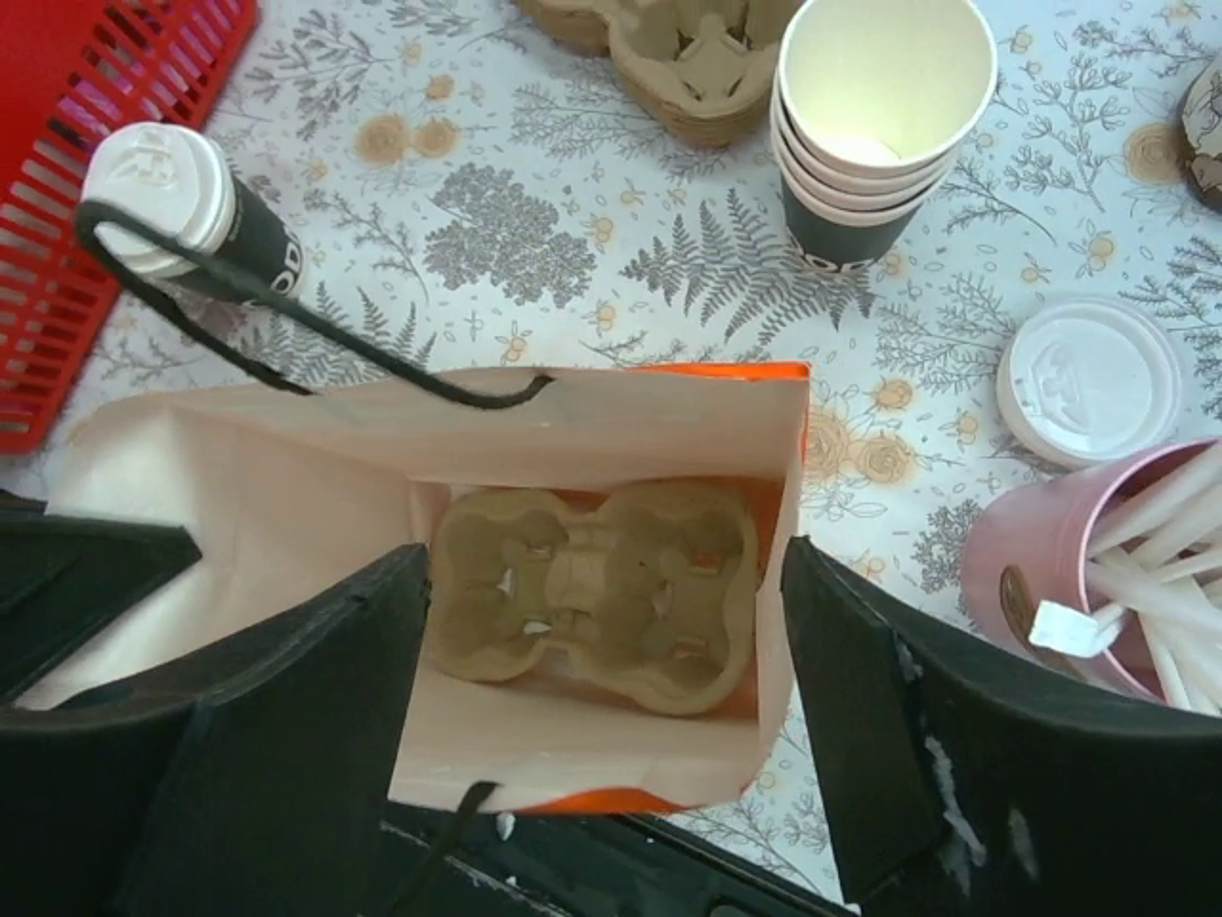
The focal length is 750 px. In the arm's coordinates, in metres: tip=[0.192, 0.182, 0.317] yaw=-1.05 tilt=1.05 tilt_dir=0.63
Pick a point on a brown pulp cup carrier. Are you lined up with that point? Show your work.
Brown pulp cup carrier: at (694, 62)
Spot straight below the gripper: (696, 582)
Offset right in the picture ~ 0.000 m
Offset up in the picture ~ 0.319 m
Picture right, in the arm's axes = (cos(yaw), sin(yaw)) = (cos(-1.05), sin(-1.05)) = (0.498, -0.867)
Picture up, in the arm's axes = (-sin(yaw), cos(yaw)) = (0.867, 0.498)
Move = offset right * picture right + offset up * picture up = 0.000 * (0.498, -0.867) + 0.319 * (0.867, 0.498) = (0.277, 0.159) m
Goal = tip + move = (0.192, 0.182) + (0.277, 0.159) = (0.469, 0.341) m
Distance to move = sqrt(0.277**2 + 0.159**2) = 0.319 m
Lined up (within 0.02 m)? 0.319 >= 0.02, so no
